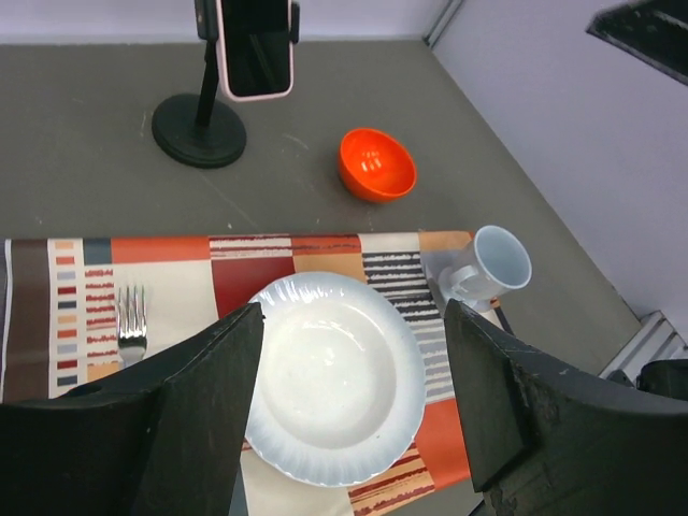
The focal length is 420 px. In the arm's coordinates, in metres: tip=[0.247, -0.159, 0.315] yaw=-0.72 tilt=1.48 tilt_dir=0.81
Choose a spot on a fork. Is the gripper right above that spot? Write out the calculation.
Fork: at (130, 311)
Spot straight below the gripper: (227, 450)
Gap right in the picture ≈ -0.111 m
Gap up in the picture ≈ 0.113 m
Picture right, in the arm's axes = (cos(yaw), sin(yaw)) = (cos(-0.72), sin(-0.72)) = (0.752, -0.659)
Picture up, in the arm's axes = (-sin(yaw), cos(yaw)) = (0.659, 0.752)
Move = gap right · picture right + gap up · picture up = -0.111 · (0.752, -0.659) + 0.113 · (0.659, 0.752) = (-0.009, 0.158) m
Target = tip + move = (0.247, -0.159) + (-0.009, 0.158) = (0.238, -0.001) m
Distance to move = √((-0.009)² + 0.158²) = 0.158 m
Lined up (within 0.02 m)? 0.158 ≥ 0.02, so no
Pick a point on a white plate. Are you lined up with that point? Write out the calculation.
White plate: at (338, 405)
Spot straight below the gripper: (227, 450)
Gap right in the picture ≈ 0.100 m
Gap up in the picture ≈ 0.048 m
Picture right, in the arm's axes = (cos(yaw), sin(yaw)) = (cos(-0.72), sin(-0.72)) = (0.752, -0.659)
Picture up, in the arm's axes = (-sin(yaw), cos(yaw)) = (0.659, 0.752)
Move = gap right · picture right + gap up · picture up = 0.100 · (0.752, -0.659) + 0.048 · (0.659, 0.752) = (0.107, -0.030) m
Target = tip + move = (0.247, -0.159) + (0.107, -0.030) = (0.354, -0.189) m
Distance to move = √(0.107² + (-0.030)²) = 0.111 m
Lined up (within 0.02 m)? 0.111 ≥ 0.02, so no
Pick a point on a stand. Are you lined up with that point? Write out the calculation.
Stand: at (199, 131)
Spot straight below the gripper: (227, 450)
Gap right in the picture ≈ -0.098 m
Gap up in the picture ≈ 0.349 m
Picture right, in the arm's axes = (cos(yaw), sin(yaw)) = (cos(-0.72), sin(-0.72)) = (0.752, -0.659)
Picture up, in the arm's axes = (-sin(yaw), cos(yaw)) = (0.659, 0.752)
Move = gap right · picture right + gap up · picture up = -0.098 · (0.752, -0.659) + 0.349 · (0.659, 0.752) = (0.156, 0.327) m
Target = tip + move = (0.247, -0.159) + (0.156, 0.327) = (0.403, 0.168) m
Distance to move = √(0.156² + 0.327²) = 0.362 m
Lined up (within 0.02 m)? 0.362 ≥ 0.02, so no
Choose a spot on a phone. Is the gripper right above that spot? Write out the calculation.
Phone: at (254, 42)
Spot straight below the gripper: (227, 450)
Gap right in the picture ≈ -0.057 m (as if seen from straight overhead; perspective puts the point's pixel right of the landing spot)
Gap up in the picture ≈ 0.306 m
Picture right, in the arm's axes = (cos(yaw), sin(yaw)) = (cos(-0.72), sin(-0.72)) = (0.752, -0.659)
Picture up, in the arm's axes = (-sin(yaw), cos(yaw)) = (0.659, 0.752)
Move = gap right · picture right + gap up · picture up = -0.057 · (0.752, -0.659) + 0.306 · (0.659, 0.752) = (0.159, 0.268) m
Target = tip + move = (0.247, -0.159) + (0.159, 0.268) = (0.406, 0.109) m
Distance to move = √(0.159² + 0.268²) = 0.312 m
Lined up (within 0.02 m)? 0.312 ≥ 0.02, so no
